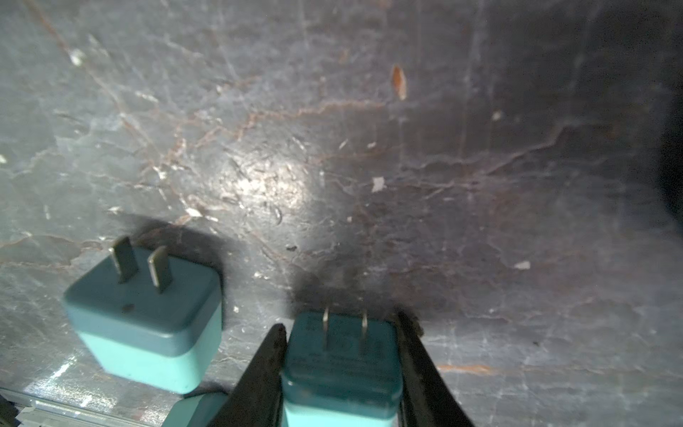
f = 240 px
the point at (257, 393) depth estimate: 7 centimetres
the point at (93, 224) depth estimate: 9 centimetres
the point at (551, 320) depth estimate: 9 centimetres
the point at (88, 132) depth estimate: 8 centimetres
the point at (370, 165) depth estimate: 7 centimetres
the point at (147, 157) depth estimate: 8 centimetres
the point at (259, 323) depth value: 11 centimetres
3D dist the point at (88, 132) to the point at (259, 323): 9 centimetres
